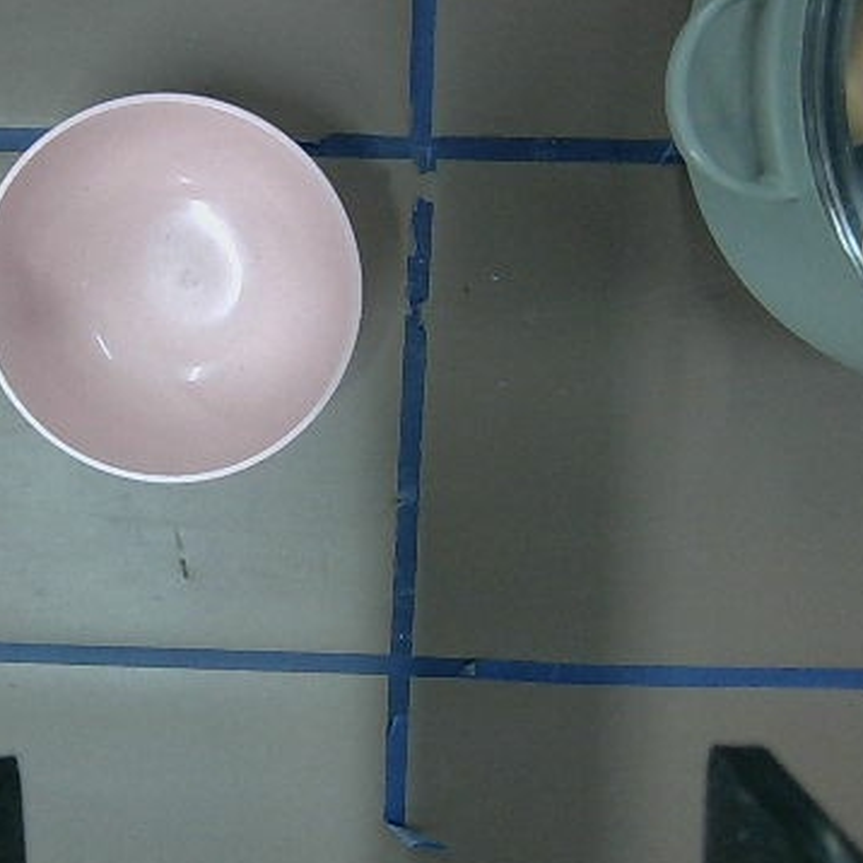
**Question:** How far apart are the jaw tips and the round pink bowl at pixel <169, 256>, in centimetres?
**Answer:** Distance is 34.8 centimetres.

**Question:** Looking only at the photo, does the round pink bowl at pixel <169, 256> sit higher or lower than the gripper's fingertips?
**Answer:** The round pink bowl at pixel <169, 256> is higher in the photo.

